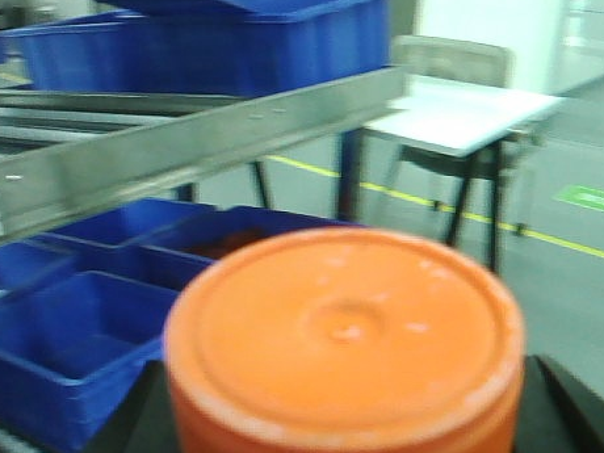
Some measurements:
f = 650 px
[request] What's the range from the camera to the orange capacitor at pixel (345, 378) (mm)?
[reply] 77 mm
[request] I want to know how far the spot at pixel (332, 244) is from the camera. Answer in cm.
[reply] 9.9 cm
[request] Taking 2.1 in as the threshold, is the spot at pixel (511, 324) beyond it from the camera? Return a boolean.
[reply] true
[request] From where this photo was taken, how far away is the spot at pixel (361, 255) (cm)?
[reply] 9.6 cm
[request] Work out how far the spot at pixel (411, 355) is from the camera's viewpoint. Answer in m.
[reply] 0.080 m
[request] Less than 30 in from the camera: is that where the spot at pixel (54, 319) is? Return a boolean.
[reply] false
